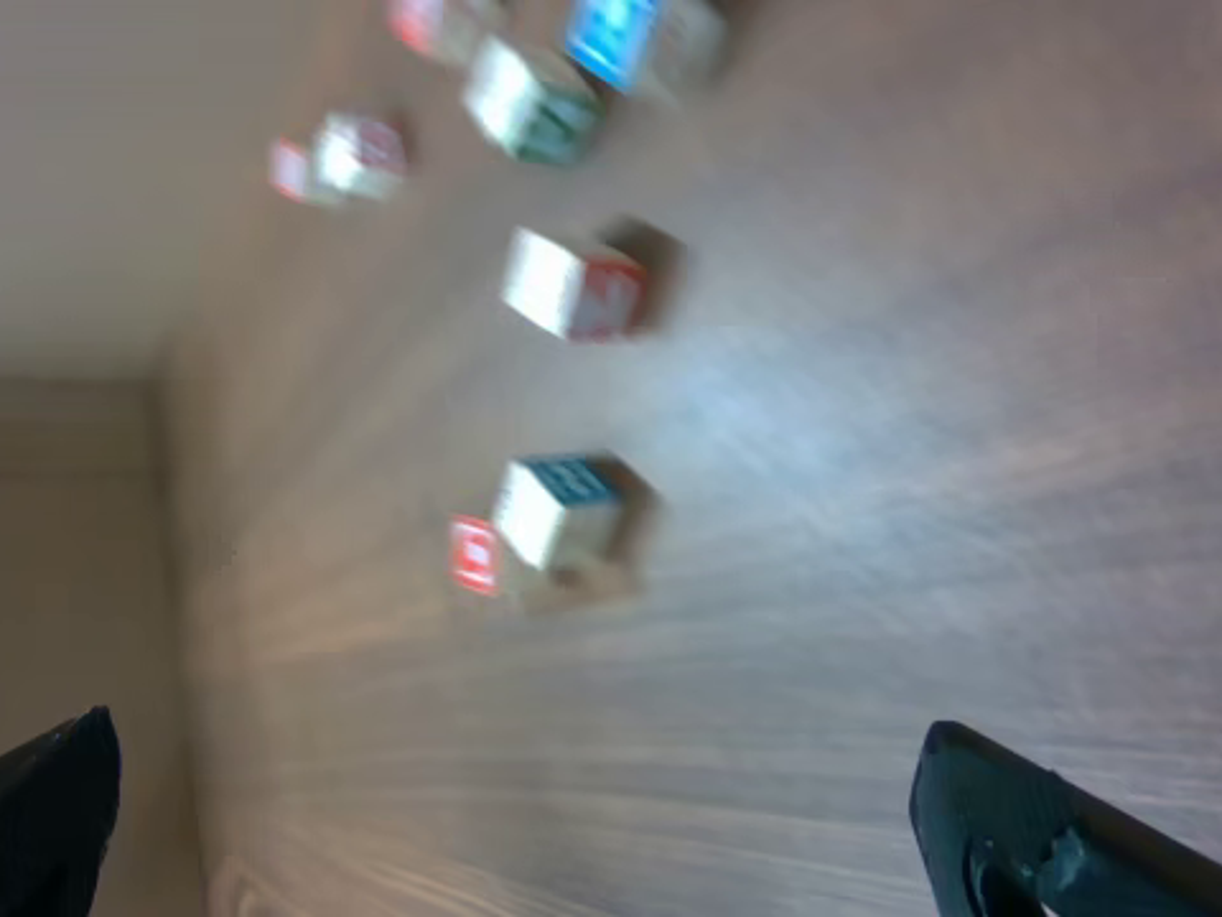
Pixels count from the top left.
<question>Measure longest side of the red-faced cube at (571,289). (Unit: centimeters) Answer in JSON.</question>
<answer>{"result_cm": 4.9}</answer>
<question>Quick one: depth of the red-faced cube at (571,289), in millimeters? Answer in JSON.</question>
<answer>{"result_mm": 284}</answer>
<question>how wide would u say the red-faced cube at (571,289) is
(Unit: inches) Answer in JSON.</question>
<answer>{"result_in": 1.3}</answer>
